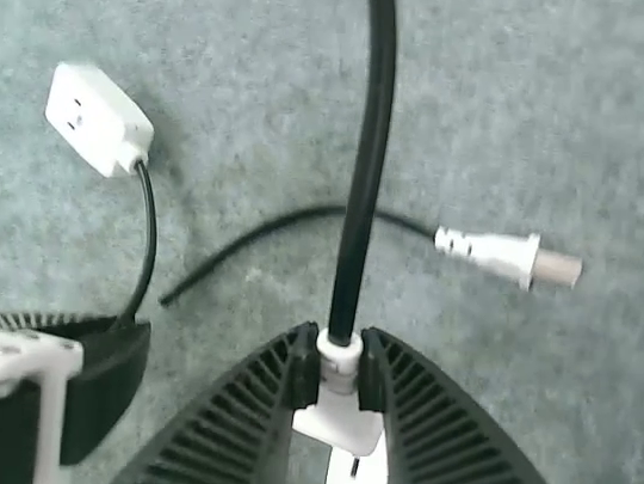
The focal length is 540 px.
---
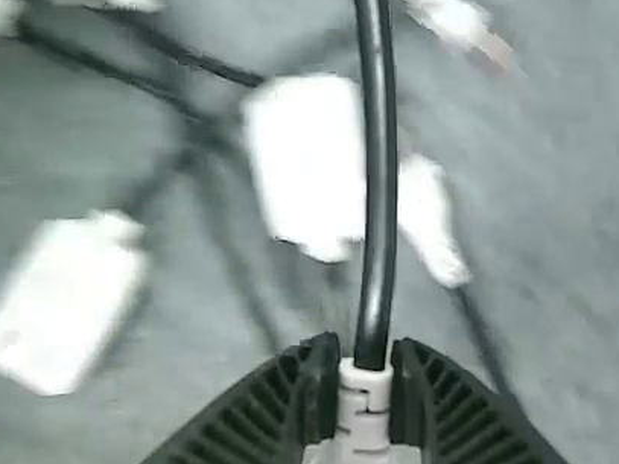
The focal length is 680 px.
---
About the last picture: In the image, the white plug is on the left.
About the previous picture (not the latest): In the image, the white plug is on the left.
